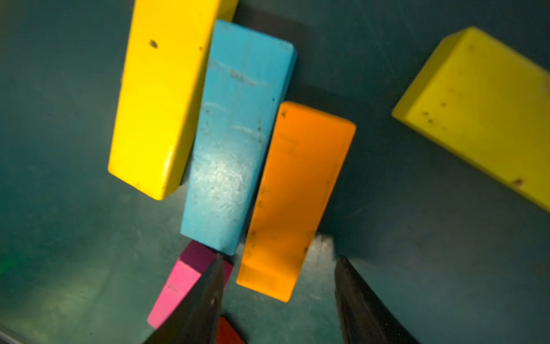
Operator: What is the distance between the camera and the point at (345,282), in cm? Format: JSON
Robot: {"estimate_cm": 7.9}
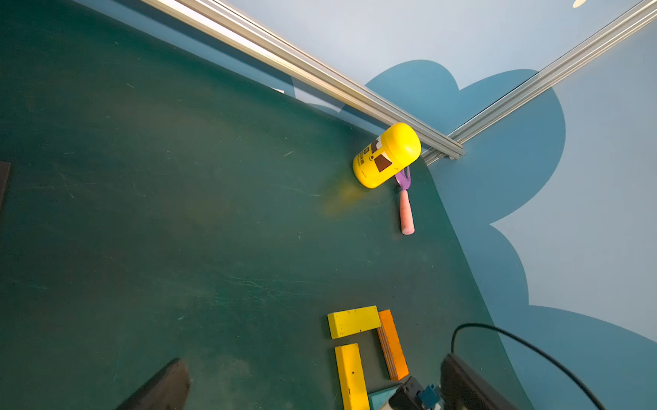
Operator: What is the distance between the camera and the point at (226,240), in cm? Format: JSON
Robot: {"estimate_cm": 27.3}
